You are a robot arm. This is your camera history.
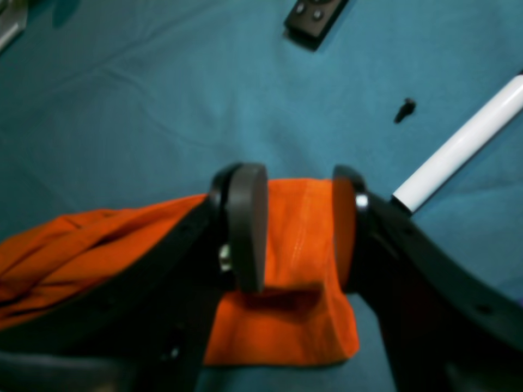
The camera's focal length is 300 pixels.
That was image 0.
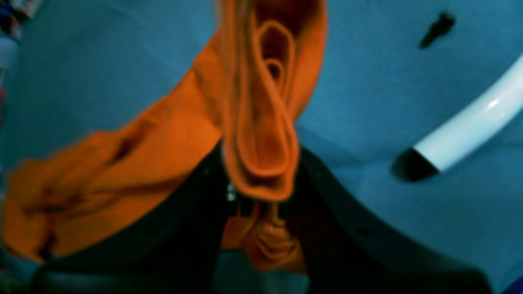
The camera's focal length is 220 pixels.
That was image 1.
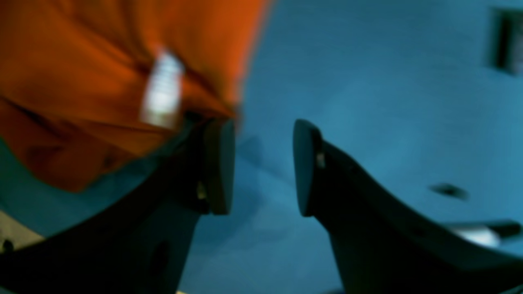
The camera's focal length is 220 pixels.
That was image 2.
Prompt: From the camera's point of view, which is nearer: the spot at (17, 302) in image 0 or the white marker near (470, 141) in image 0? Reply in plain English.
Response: Going with the white marker near (470, 141) in image 0.

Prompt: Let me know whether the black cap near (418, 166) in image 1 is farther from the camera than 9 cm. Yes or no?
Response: Yes.

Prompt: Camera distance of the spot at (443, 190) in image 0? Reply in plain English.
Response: Its depth is about 18.0 cm.

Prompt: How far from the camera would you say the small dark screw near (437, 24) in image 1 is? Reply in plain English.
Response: The small dark screw near (437, 24) in image 1 sits about 12.3 cm away.

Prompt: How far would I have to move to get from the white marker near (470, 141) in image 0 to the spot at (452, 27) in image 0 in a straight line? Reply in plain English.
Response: That's roughly 9.2 cm.

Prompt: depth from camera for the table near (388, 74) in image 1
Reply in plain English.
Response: Depth: 13.3 cm.

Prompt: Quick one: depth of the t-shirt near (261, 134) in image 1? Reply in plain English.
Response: 10.0 cm or so.

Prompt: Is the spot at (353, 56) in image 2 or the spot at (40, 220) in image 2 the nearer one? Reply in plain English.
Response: The closer one is the spot at (353, 56) in image 2.

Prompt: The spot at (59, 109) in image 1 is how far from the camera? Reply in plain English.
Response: The depth is 31.9 cm.

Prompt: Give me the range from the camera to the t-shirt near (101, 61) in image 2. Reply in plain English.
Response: The camera is 13.7 cm from the t-shirt near (101, 61) in image 2.

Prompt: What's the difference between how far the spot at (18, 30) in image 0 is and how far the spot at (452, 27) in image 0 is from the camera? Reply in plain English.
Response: The gap is 29.3 cm.

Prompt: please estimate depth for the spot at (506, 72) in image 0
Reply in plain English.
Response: Close to 17.7 cm.

